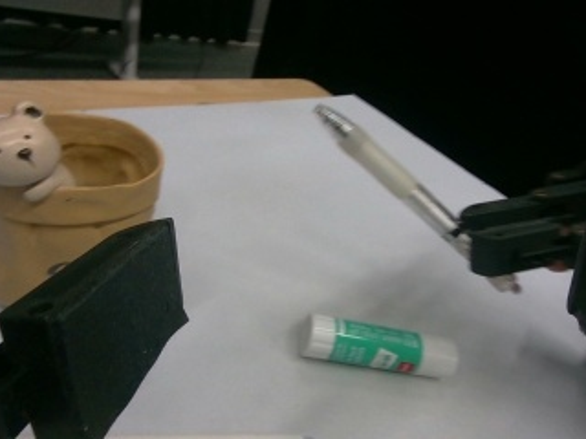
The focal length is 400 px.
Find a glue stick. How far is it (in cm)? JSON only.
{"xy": [379, 346], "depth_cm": 23.2}
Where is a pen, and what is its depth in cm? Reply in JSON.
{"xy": [389, 174], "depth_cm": 16.6}
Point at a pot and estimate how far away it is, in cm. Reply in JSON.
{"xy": [66, 209], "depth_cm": 16.9}
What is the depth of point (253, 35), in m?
2.599
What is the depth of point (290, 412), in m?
0.207
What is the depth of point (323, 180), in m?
0.401
